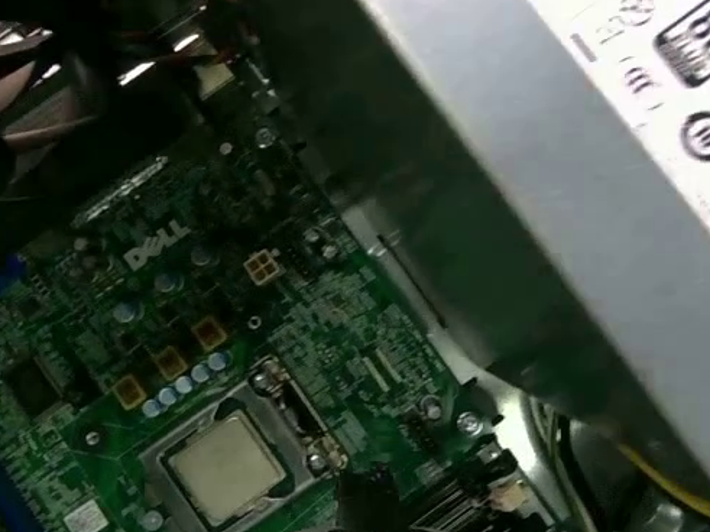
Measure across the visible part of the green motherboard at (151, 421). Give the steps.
Actual size ≈ 16.0 cm
Opposite edges: (31, 508), (374, 261)
Size in pixels = sqrt((374 - 31)^2 + (508 - 261)^2) = 423 px
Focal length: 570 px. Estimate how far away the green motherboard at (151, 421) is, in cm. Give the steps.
Distance from the camera = focal length * actual size / size in pixels = 570 * 16.0 / 423 = 21.6 cm
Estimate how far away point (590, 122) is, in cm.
7.6
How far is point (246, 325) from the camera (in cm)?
21.6
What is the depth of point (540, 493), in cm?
21.5
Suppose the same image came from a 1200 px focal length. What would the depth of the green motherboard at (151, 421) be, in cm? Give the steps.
Distance from the camera = focal length * actual size / size in pixels = 1200 * 16.0 / 423 = 45.4 cm
